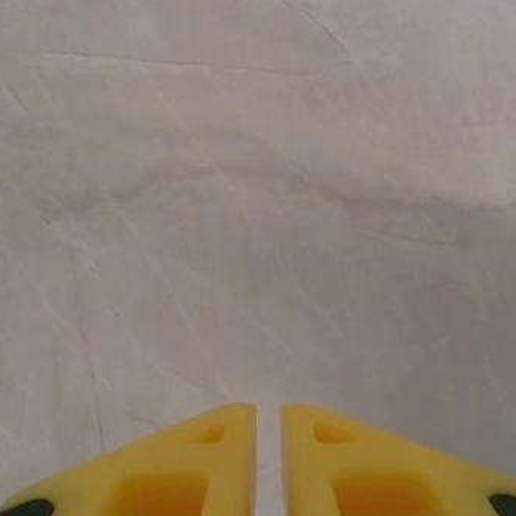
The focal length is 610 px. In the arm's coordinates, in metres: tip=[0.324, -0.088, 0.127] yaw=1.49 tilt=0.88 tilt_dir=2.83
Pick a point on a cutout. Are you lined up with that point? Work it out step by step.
Cutout: at (142, 496)
Where the gripper would land, going straight down: (179, 446)
Error right in the image ≈ -0.020 m
Error up in the image ≈ -0.007 m
Image right, in the arm's axes = (cos(yaw), sin(yaw)) = (cos(1.49), sin(1.49)) = (0.081, 0.997)
Image up, in the arm's axes = (-sin(yaw), cos(yaw)) = (-0.997, 0.081)
Move = error right × image right + error up × image up = -0.020 × (0.081, 0.997) + (-0.007) × (-0.997, 0.081) = (0.005, -0.021) m
Goal = tip + move = (0.324, -0.088) + (0.005, -0.021) = (0.329, -0.109) m
Distance to move = √(0.005² + (-0.021)²) = 0.022 m
Lined up (within 0.02 m)? 0.022 ≥ 0.02, so no
